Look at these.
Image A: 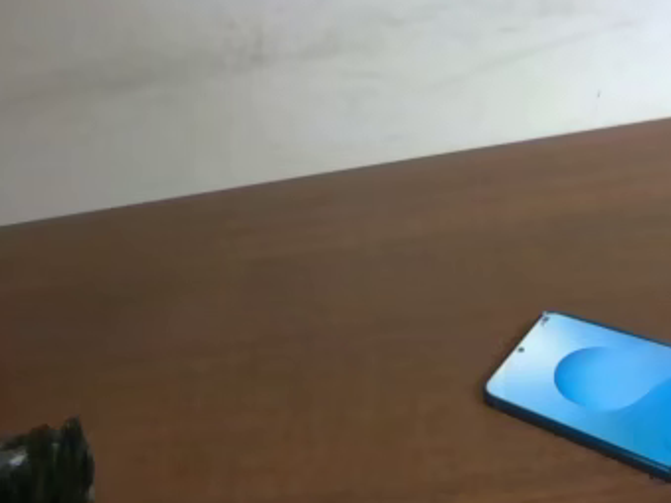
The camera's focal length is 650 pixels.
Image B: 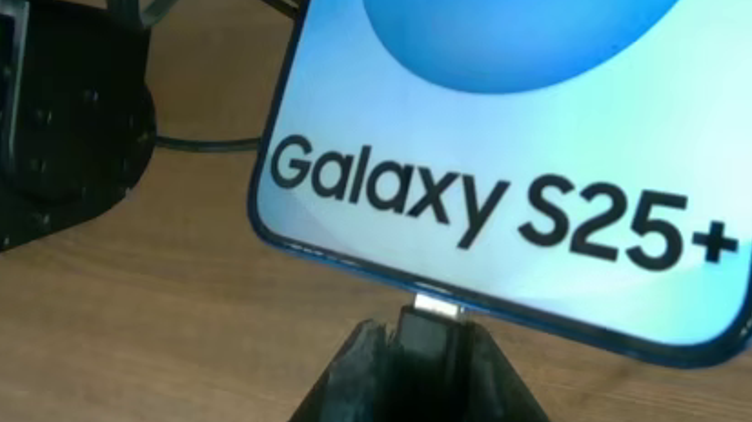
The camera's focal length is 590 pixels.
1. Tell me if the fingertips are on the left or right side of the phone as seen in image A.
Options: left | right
left
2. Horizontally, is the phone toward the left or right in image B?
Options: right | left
right
